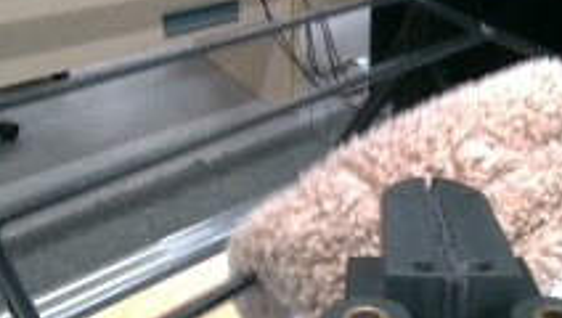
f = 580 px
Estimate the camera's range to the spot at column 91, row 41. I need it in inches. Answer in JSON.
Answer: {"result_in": 54.4}
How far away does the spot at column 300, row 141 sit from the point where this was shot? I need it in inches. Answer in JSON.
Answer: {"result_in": 68.5}
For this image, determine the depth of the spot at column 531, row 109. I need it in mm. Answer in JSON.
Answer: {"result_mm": 141}
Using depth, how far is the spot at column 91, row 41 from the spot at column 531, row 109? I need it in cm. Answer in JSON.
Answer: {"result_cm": 135.2}
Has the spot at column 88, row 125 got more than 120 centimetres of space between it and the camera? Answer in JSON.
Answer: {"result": true}
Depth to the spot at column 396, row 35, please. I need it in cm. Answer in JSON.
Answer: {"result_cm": 147.7}
